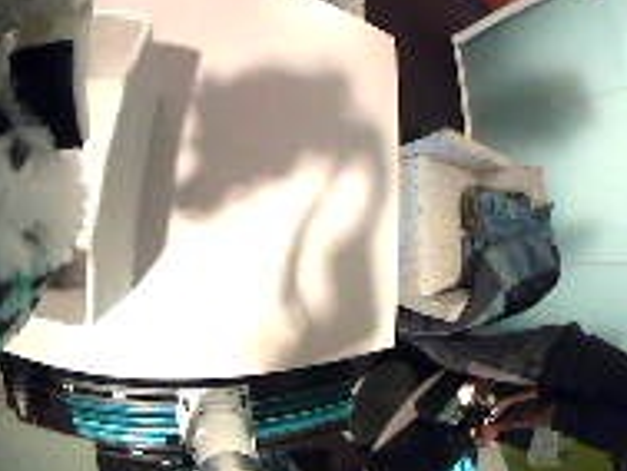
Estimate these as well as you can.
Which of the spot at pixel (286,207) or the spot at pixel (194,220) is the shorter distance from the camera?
the spot at pixel (194,220)
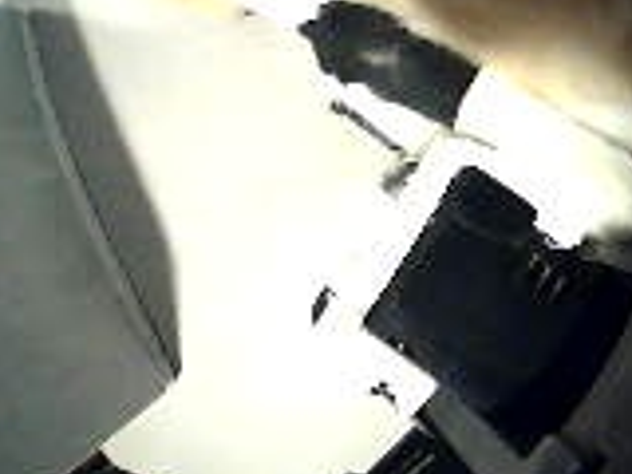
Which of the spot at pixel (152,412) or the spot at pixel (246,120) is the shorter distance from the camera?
the spot at pixel (246,120)
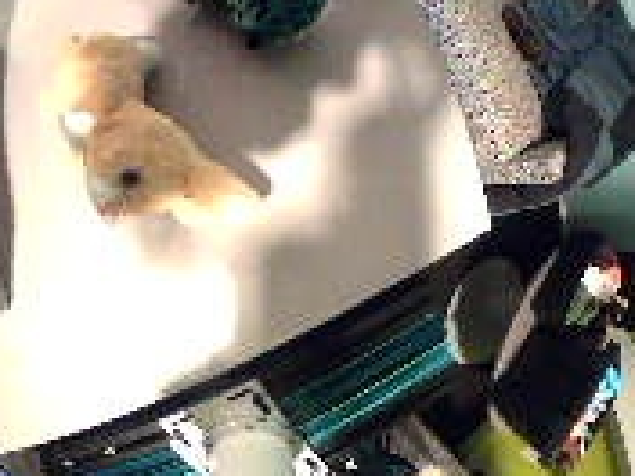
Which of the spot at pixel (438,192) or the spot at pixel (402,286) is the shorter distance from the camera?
the spot at pixel (438,192)
